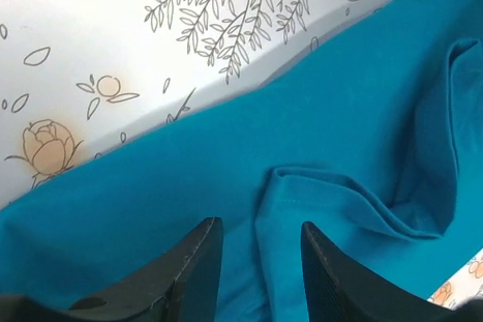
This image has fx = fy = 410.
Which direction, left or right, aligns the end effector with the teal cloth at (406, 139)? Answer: Right, I think.
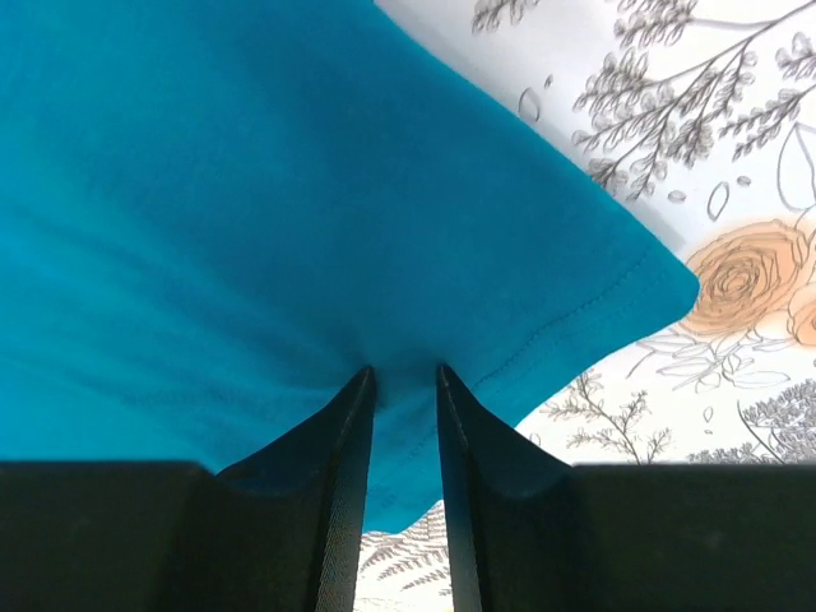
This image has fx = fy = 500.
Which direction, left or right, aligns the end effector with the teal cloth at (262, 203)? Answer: Left, I think.
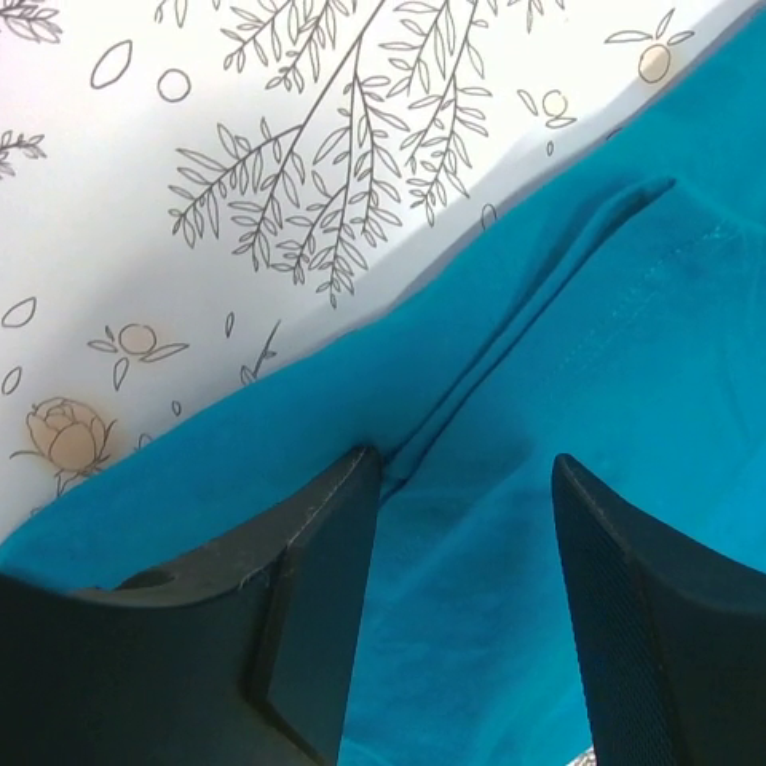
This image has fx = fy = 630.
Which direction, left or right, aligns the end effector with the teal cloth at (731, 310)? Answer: Right, I think.
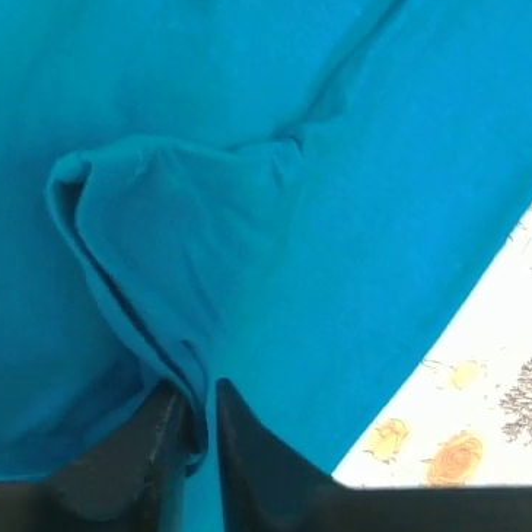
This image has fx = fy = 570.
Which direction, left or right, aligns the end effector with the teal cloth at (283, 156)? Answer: Right, I think.
